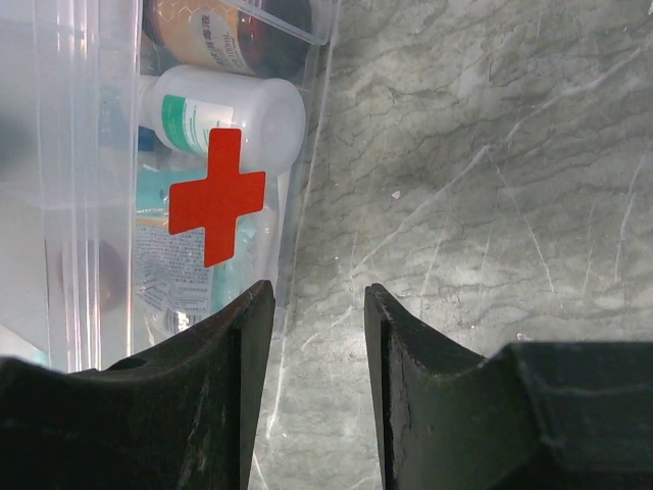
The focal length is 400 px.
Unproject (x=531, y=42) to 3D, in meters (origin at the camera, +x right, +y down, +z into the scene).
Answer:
(0.079, -0.080, 0.159)

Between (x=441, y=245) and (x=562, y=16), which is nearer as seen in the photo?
(x=562, y=16)

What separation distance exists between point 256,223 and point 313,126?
0.059 m

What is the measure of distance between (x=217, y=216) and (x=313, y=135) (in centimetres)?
7.4

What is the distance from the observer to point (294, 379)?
0.247m

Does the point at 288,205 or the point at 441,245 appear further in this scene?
the point at 288,205

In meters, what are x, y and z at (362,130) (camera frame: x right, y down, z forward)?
(0.014, -0.055, 0.198)

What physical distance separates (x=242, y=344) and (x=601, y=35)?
0.167 metres

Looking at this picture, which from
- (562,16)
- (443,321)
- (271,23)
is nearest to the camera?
(562,16)

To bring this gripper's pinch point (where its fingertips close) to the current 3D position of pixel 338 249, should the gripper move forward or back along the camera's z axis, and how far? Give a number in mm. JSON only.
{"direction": "forward", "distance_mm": 66}

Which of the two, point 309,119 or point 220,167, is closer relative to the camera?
point 220,167

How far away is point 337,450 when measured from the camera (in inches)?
9.50

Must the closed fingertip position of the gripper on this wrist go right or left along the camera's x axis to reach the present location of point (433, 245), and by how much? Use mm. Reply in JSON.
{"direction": "right", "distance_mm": 50}

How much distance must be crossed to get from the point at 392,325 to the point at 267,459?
0.222 metres

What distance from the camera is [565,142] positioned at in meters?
0.160

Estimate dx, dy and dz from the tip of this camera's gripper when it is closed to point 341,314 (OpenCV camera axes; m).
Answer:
(0.007, 0.023, 0.073)

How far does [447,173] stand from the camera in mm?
183

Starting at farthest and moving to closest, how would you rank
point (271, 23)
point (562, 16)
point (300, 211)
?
1. point (300, 211)
2. point (271, 23)
3. point (562, 16)

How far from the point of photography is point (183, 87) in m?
0.190

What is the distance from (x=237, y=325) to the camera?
0.100m

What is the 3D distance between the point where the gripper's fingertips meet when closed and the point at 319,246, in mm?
73

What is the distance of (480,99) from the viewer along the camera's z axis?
17.1 cm

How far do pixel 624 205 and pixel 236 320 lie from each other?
0.497 ft

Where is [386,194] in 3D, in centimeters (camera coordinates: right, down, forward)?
(2.6, -2.3, 19.8)

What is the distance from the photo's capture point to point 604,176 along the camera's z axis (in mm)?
156

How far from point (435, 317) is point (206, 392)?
146mm

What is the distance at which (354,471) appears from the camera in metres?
0.238
